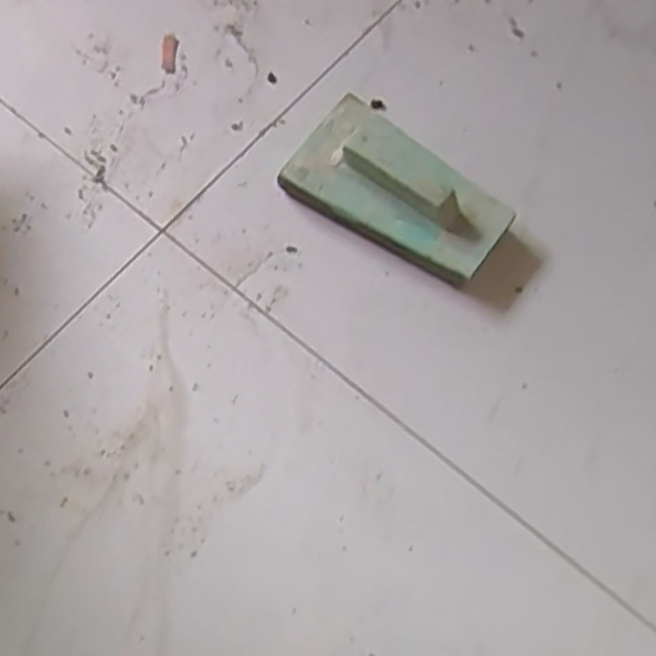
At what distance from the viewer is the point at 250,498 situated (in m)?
0.459

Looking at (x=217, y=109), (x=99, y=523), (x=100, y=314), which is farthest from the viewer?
(x=217, y=109)

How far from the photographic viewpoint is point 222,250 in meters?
0.523

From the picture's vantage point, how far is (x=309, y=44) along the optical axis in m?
0.606

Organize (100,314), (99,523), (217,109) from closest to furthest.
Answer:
(99,523) < (100,314) < (217,109)

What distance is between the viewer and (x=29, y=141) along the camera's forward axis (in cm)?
54.7

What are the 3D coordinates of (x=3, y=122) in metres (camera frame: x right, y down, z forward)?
(-0.243, -0.153, 0.552)

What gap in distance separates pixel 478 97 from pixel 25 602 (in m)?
0.486

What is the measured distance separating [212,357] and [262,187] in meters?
0.137

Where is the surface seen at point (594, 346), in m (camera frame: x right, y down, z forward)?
(0.177, 0.013, 0.517)

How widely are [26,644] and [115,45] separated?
1.410 feet

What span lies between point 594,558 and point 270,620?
20.3 cm

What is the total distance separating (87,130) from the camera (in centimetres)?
54.8

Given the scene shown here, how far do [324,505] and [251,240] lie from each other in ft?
0.627

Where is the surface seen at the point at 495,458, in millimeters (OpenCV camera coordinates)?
(108, 85, 495)

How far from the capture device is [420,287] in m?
0.531

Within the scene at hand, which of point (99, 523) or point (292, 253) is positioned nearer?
point (99, 523)

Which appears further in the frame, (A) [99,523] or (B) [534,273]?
(B) [534,273]

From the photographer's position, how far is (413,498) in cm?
47.0

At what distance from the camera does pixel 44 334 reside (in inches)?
19.25

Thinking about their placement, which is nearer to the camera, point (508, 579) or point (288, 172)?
point (508, 579)

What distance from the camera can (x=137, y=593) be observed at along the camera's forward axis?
0.430 metres

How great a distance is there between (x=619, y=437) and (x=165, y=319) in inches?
12.15
